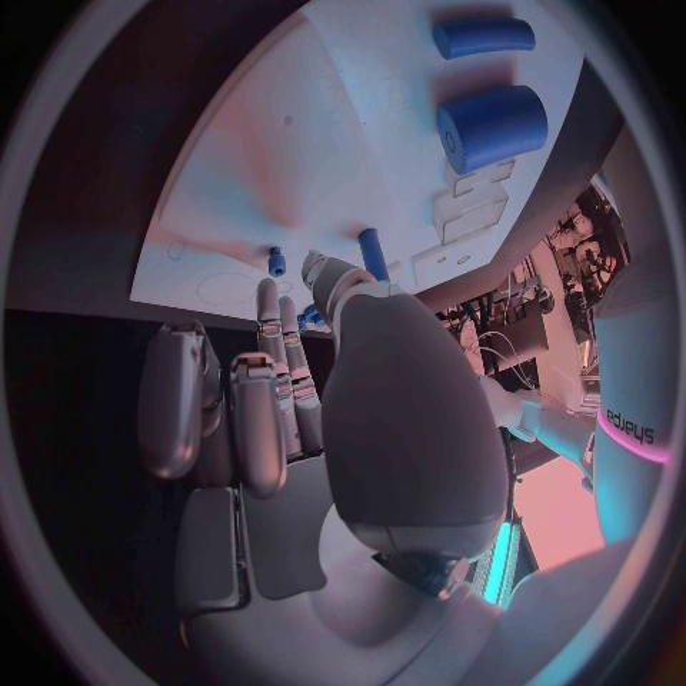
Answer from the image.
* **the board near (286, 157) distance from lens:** 0.09 m.
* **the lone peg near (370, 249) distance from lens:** 0.14 m.
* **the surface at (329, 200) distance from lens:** 0.12 m.
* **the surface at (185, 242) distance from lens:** 0.11 m.
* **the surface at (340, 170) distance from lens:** 0.10 m.
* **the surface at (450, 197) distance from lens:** 0.13 m.
